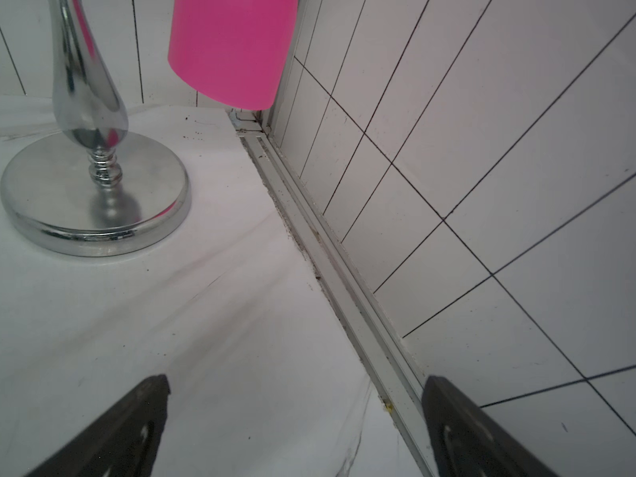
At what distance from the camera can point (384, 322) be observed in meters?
0.29

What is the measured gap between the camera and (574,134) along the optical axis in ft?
0.63

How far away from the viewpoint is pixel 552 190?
0.673 ft

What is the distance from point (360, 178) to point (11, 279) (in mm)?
336

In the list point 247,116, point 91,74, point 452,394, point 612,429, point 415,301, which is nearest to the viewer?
point 452,394

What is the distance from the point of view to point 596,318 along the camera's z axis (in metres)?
0.20

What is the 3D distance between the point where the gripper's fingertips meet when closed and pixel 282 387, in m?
0.12

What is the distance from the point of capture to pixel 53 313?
178 mm

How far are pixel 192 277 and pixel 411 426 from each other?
8.66 inches

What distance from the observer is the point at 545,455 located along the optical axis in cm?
23.0

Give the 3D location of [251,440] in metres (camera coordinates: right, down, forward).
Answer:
(-0.045, 0.127, 0.177)

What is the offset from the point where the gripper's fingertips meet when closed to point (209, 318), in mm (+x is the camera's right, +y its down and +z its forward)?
(-84, 11, 121)

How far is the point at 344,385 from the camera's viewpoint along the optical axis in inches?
8.84

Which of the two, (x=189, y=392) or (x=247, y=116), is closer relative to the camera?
(x=189, y=392)

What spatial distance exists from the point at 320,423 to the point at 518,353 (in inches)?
6.87

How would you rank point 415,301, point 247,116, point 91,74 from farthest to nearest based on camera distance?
point 247,116 → point 415,301 → point 91,74

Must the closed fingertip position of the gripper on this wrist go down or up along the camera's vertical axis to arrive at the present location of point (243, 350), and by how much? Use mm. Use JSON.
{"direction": "down", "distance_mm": 33}

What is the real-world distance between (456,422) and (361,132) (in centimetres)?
30.6

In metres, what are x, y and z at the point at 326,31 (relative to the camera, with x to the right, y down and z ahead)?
(0.010, -0.250, 0.349)

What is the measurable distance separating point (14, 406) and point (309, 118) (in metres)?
0.40

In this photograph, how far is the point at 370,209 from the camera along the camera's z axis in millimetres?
334

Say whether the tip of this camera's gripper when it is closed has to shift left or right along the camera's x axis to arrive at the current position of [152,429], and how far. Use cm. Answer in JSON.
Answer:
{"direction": "left", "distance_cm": 4.5}

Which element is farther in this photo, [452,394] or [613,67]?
[613,67]

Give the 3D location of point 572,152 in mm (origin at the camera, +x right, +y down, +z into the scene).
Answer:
(171, -54, 194)

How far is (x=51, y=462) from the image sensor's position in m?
0.05

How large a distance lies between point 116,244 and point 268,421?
0.599 feet
